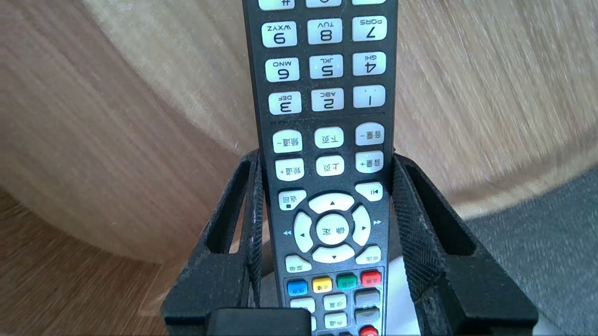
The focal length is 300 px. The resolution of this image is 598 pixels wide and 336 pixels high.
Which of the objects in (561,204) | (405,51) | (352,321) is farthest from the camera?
(561,204)

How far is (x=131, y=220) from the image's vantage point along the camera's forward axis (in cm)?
27.7

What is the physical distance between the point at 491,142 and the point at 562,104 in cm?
4.7

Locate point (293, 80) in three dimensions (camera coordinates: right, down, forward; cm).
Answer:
(-0.2, -2.9, 9.9)

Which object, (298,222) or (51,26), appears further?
(51,26)

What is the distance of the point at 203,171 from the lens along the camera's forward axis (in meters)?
0.27

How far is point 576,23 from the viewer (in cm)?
16.6

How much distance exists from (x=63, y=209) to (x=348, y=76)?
0.29 metres

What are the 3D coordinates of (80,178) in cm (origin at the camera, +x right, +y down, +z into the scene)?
(-19.1, 0.7, 26.0)

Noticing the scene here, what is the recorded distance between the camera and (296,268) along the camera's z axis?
0.12 metres

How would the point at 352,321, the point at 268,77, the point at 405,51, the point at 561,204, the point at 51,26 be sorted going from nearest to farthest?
1. the point at 268,77
2. the point at 352,321
3. the point at 405,51
4. the point at 51,26
5. the point at 561,204

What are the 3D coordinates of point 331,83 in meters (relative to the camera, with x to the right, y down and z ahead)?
(0.011, -0.029, 0.101)

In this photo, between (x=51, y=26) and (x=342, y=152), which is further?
(x=51, y=26)

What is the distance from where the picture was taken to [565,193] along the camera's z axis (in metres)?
0.40

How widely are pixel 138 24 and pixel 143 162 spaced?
147 millimetres

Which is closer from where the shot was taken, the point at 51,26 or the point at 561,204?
the point at 51,26

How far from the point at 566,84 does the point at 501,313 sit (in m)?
0.18

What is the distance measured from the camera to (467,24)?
0.16 meters

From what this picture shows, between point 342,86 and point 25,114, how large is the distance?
10.77 inches

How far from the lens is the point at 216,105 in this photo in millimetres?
159

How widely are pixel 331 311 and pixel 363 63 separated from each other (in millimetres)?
98

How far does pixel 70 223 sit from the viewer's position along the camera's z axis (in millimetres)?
271

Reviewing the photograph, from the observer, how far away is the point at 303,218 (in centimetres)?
11.2
